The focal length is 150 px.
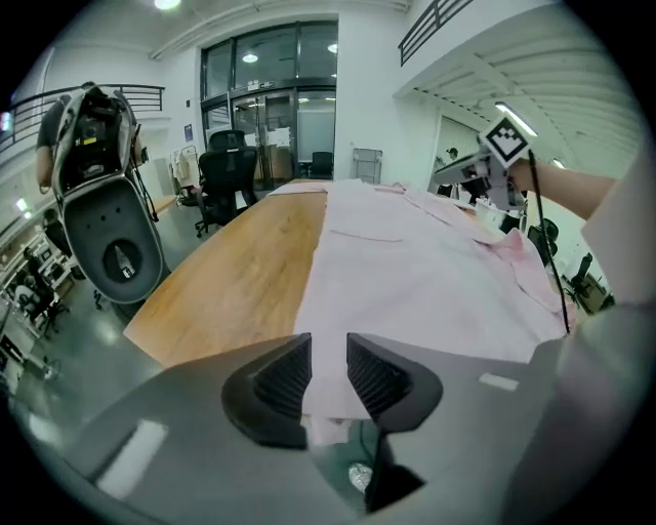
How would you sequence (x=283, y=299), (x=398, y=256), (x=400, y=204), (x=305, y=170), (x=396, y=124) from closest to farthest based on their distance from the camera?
(x=283, y=299), (x=398, y=256), (x=400, y=204), (x=396, y=124), (x=305, y=170)

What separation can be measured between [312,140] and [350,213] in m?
3.906

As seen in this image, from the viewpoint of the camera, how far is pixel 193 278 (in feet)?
0.667

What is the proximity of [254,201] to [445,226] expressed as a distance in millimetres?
1564

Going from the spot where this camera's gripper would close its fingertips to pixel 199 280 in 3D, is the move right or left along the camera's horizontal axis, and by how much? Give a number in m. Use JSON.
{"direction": "left", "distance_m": 0.205}

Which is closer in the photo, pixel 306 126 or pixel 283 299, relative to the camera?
pixel 283 299

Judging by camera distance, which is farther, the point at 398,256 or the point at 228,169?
the point at 228,169

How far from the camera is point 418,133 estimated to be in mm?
2589

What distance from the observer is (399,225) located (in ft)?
1.189

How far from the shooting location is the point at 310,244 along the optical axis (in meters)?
0.288

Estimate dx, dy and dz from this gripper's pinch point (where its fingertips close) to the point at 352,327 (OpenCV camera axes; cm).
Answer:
(2.0, 1.9, 4.5)

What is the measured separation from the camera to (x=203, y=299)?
17.5 centimetres

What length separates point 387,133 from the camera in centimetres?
269.0

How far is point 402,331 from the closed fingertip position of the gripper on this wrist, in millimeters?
86

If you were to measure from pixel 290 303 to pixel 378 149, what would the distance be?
3.898 metres

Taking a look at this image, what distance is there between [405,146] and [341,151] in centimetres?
146.0

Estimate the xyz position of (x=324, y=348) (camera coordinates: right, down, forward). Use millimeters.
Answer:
(-2, 86, 139)

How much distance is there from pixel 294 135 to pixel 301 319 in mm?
4230

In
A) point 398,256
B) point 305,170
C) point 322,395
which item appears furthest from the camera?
point 305,170

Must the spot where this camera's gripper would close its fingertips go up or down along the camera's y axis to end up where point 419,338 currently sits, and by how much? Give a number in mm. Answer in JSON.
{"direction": "down", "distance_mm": 32}

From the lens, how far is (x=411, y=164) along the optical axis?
302.7cm

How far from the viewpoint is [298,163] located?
3.479m

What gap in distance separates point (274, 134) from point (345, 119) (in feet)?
5.669

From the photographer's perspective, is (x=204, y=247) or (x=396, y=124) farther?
(x=396, y=124)

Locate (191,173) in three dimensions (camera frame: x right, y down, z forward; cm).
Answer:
(-355.1, -226.4, 299.0)

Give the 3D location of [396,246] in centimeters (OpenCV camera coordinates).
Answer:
(13.4, -2.5, 28.1)

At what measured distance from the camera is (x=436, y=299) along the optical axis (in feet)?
0.590
